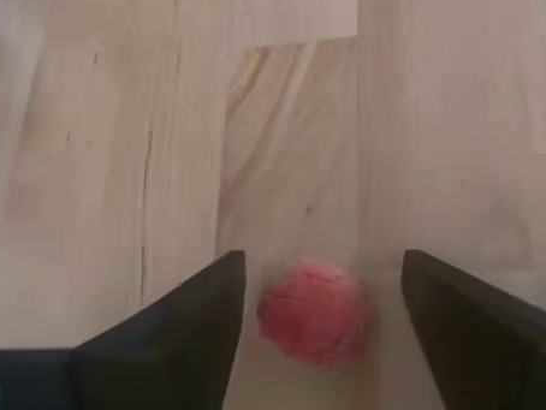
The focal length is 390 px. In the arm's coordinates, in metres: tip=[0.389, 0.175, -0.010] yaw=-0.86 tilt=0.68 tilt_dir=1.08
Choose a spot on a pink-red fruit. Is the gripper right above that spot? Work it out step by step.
Pink-red fruit: pixel (315, 312)
Spot straight below the gripper: (331, 261)
Offset right in the picture ~ -0.002 m
Offset up in the picture ~ -0.013 m
Picture right, in the arm's axes = (cos(yaw), sin(yaw)) = (cos(-0.86), sin(-0.86)) = (0.652, -0.758)
Picture up, in the arm's axes = (-sin(yaw), cos(yaw)) = (0.758, 0.652)
Move = offset right * picture right + offset up * picture up = -0.002 * (0.652, -0.758) + (-0.013) * (0.758, 0.652) = (-0.011, -0.007) m
Target = tip + move = (0.389, 0.175) + (-0.011, -0.007) = (0.378, 0.168) m
Distance to move = sqrt((-0.011)**2 + (-0.007)**2) = 0.013 m
Lined up (within 0.02 m)? 0.013 < 0.02, so yes
